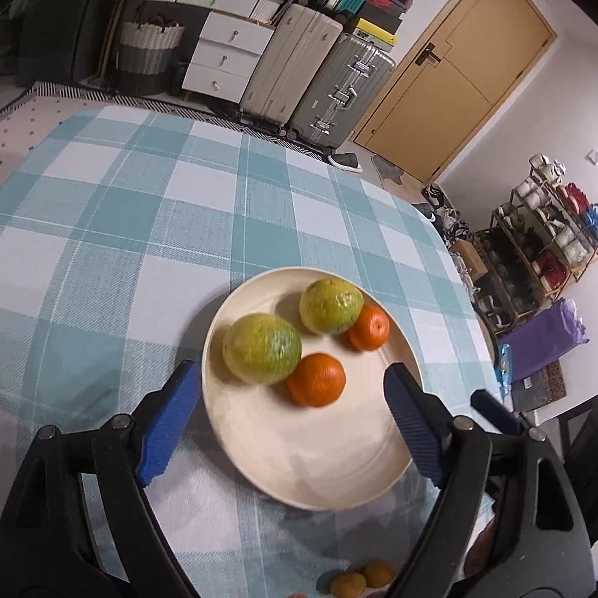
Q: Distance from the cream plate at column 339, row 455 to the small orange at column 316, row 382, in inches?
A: 3 inches.
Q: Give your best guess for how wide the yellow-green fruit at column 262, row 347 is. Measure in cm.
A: 5 centimeters.
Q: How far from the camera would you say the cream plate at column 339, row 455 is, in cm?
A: 19 centimeters.
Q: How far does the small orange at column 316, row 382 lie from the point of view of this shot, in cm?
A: 18 centimeters.
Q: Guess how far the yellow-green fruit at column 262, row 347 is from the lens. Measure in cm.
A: 16 centimeters.
